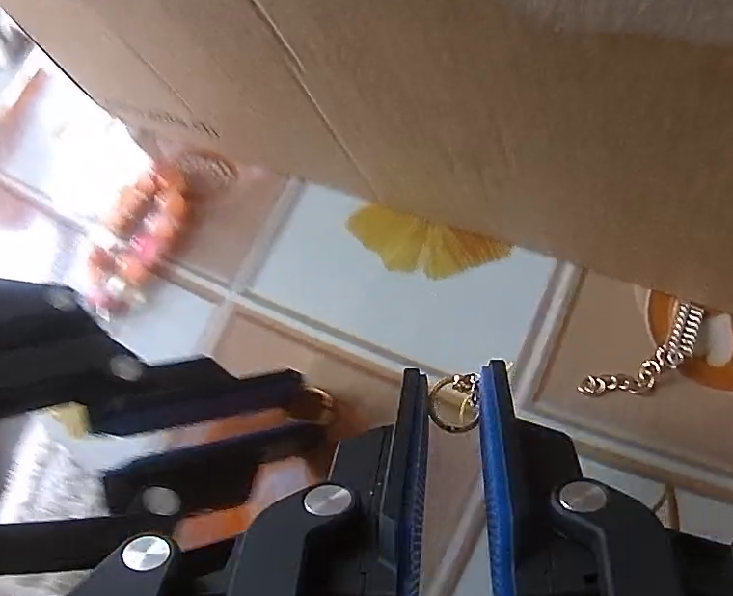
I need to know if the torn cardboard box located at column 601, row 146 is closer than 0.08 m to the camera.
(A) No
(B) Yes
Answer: A
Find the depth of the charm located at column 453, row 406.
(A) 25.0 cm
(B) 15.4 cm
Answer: B
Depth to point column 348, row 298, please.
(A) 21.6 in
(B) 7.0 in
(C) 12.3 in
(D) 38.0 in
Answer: B
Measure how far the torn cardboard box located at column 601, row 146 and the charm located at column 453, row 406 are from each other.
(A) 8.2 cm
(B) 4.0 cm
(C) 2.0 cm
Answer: A
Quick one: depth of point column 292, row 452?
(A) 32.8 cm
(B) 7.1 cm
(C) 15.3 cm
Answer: C
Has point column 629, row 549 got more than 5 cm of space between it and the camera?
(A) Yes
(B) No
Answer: A
